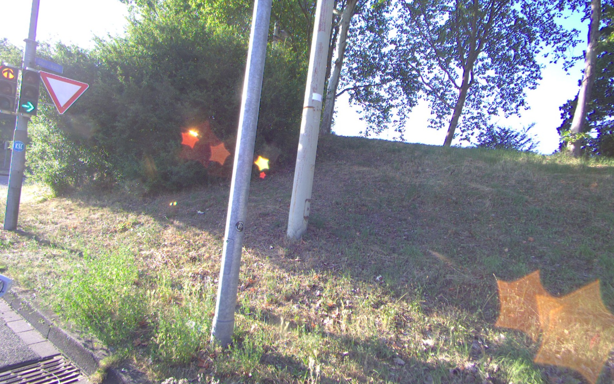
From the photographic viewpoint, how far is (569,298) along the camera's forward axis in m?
3.81

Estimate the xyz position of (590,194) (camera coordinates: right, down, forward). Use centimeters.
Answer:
(652, -13, 729)

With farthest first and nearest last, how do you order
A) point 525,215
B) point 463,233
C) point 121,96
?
point 121,96, point 525,215, point 463,233

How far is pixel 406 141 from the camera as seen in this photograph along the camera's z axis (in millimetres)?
12711

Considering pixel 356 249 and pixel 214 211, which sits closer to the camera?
pixel 356 249

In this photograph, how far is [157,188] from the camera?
349 inches

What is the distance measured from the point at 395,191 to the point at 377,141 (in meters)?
5.42

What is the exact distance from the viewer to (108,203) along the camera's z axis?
340 inches

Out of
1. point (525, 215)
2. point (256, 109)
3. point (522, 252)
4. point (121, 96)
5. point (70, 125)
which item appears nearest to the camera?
point (256, 109)

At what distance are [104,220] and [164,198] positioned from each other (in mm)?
1479

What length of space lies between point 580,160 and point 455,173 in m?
3.87

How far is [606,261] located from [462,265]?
1.90 meters

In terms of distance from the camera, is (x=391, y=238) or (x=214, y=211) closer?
(x=391, y=238)

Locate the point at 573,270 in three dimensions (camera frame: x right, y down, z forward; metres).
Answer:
(3.69, 0.93, 4.39)

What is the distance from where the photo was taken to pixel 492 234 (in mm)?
5712

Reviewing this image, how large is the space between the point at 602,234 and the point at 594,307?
291 centimetres

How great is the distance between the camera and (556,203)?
22.6ft

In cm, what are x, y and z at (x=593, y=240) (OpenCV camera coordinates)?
(481, 65, 532)

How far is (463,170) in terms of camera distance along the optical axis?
9.26m

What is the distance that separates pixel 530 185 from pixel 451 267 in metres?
4.97

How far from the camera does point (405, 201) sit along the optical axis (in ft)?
24.2

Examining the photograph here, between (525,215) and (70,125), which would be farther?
(70,125)

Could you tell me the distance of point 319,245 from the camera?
17.4 feet
